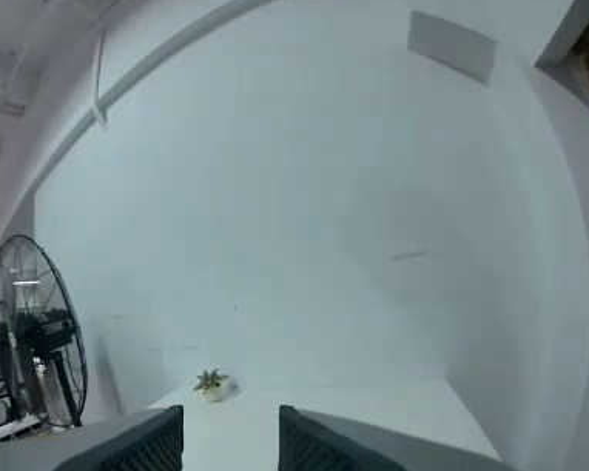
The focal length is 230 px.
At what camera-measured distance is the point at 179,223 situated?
0.691m

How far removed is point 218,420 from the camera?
39.3 cm

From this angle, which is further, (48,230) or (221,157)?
(48,230)

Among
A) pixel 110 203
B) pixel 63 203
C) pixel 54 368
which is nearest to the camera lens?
pixel 54 368

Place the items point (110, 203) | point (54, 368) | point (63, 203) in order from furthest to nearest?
point (63, 203) → point (110, 203) → point (54, 368)

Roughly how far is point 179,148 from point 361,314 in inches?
29.63

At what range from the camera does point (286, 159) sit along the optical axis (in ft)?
2.081

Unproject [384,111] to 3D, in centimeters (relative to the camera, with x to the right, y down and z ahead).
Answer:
(23.4, -31.6, 59.1)

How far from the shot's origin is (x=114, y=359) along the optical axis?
69.4 centimetres

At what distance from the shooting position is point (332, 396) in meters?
0.472

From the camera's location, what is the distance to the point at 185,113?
74.8 centimetres

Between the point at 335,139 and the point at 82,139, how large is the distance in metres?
1.295

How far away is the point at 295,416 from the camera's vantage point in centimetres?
8.6

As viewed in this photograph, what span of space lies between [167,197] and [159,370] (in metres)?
0.620

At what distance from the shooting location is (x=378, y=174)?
57.3 centimetres

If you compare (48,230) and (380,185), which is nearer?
(380,185)

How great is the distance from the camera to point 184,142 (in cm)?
73.0

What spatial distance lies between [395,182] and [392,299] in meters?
0.268

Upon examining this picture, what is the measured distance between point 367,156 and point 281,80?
34.4 centimetres

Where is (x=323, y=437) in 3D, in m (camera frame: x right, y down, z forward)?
(0.015, 0.072, 0.066)

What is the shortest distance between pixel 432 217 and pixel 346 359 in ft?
1.261

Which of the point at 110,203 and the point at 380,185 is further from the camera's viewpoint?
the point at 110,203

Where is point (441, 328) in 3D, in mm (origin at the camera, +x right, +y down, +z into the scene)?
(346, 191, 486)
